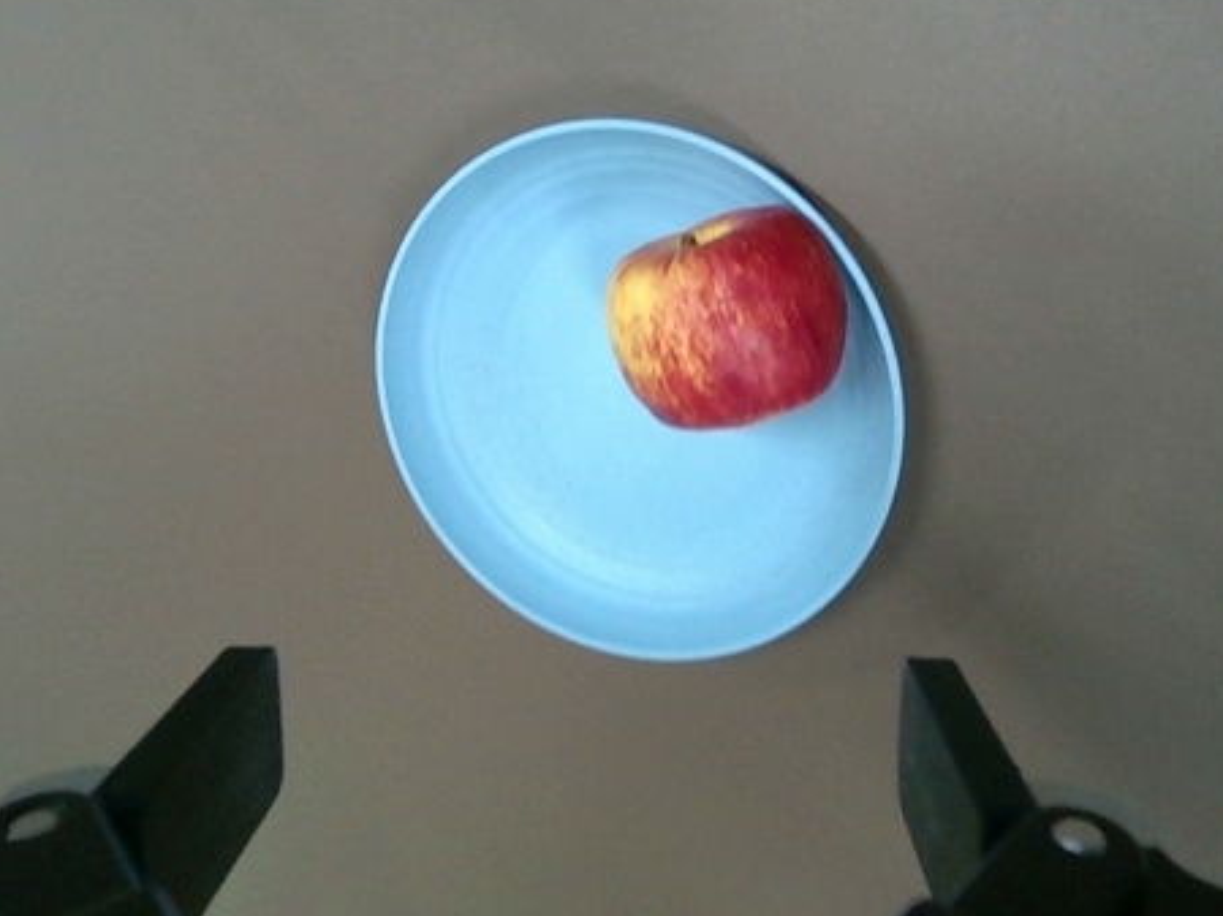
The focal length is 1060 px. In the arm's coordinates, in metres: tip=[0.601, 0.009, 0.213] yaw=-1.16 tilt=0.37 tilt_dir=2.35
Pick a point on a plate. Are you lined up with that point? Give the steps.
Plate: at (542, 474)
Where the gripper would land: (809, 409)
Gap right in the picture ≈ -0.115 m
Gap up in the picture ≈ -0.051 m
Picture right, in the arm's axes = (cos(yaw), sin(yaw)) = (cos(-1.16), sin(-1.16)) = (0.399, -0.917)
Picture up, in the arm's axes = (-sin(yaw), cos(yaw)) = (0.917, 0.399)
Move = gap right × picture right + gap up × picture up = -0.115 × (0.399, -0.917) + (-0.051) × (0.917, 0.399) = (-0.093, 0.085) m
Goal = tip + move = (0.601, 0.009) + (-0.093, 0.085) = (0.508, 0.094) m
Distance to move = √((-0.093)² + 0.085²) = 0.126 m
Lined up (within 0.02 m)? 0.126 ≥ 0.02, so no
